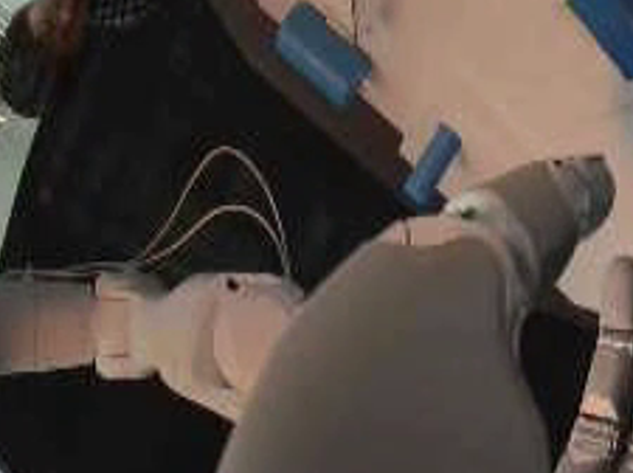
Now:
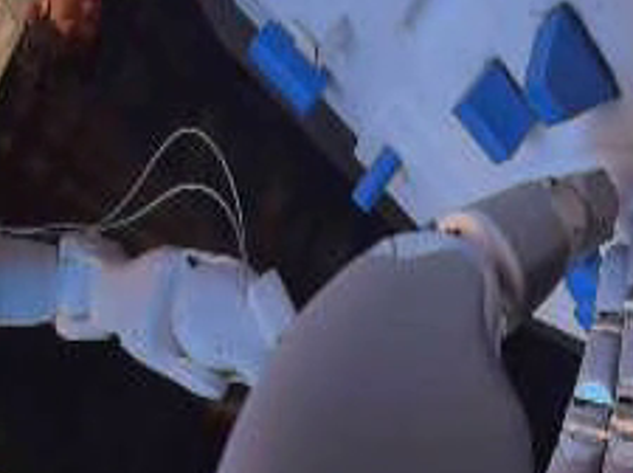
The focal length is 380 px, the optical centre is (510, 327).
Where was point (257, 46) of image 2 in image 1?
[284, 37]
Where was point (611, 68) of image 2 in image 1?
out of view
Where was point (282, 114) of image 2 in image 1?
[319, 127]
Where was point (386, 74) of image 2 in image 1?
[441, 27]
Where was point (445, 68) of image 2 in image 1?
out of view
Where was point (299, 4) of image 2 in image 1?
out of view
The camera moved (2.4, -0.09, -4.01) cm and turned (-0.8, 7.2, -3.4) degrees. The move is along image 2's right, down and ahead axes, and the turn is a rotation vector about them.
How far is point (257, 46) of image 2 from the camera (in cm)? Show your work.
In image 1: (284, 37)
Lens distortion: too large to triangulate
Depth ~ 20.8 cm
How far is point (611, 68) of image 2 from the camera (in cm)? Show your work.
In image 1: out of view, so can't triangulate
Depth ~ 8.0 cm
